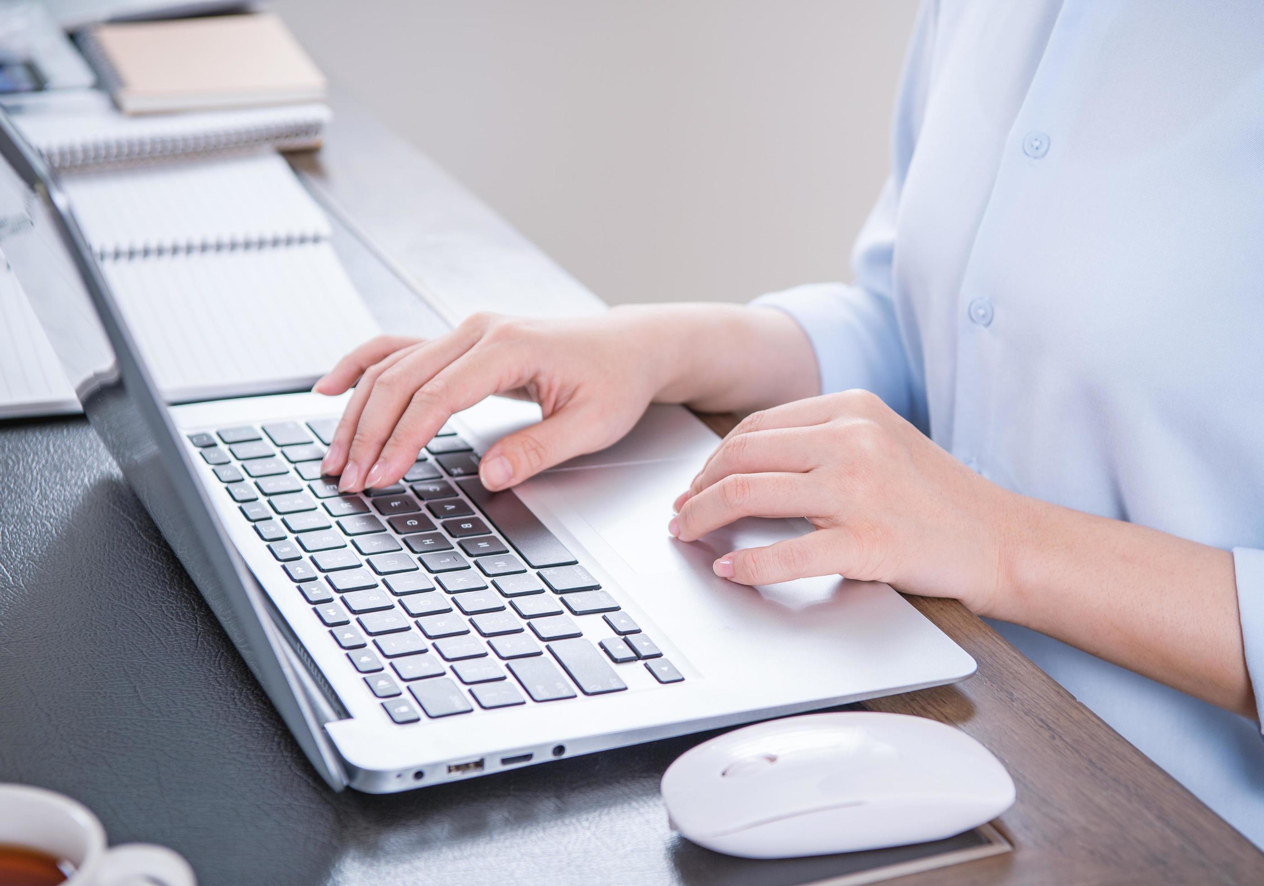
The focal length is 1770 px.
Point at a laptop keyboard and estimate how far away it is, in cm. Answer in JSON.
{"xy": [431, 578], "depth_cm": 67.6}
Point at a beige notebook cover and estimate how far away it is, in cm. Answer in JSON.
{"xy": [202, 63], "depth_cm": 122.1}
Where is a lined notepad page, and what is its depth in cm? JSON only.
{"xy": [241, 318], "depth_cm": 89.2}
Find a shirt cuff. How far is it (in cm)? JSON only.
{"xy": [849, 339], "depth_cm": 93.7}
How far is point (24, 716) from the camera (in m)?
0.617
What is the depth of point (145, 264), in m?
0.951
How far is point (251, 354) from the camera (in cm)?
85.4
